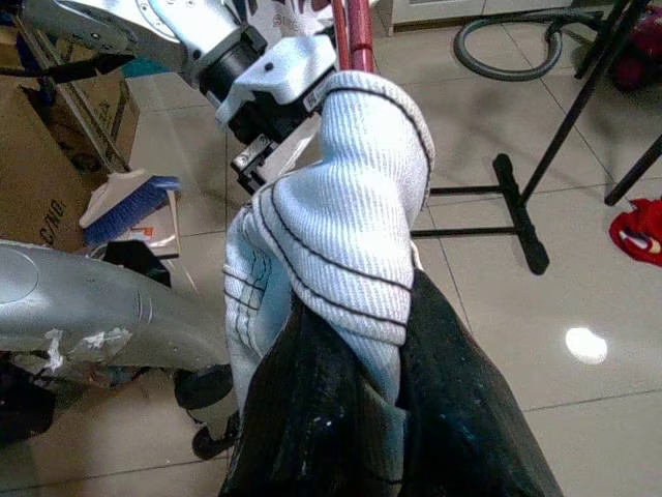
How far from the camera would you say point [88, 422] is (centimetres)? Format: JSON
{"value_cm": 90.7}
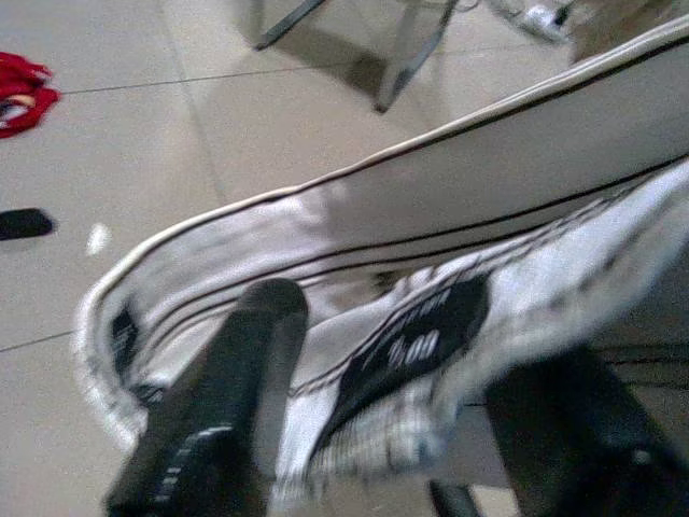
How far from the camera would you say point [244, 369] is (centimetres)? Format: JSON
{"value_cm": 6.5}
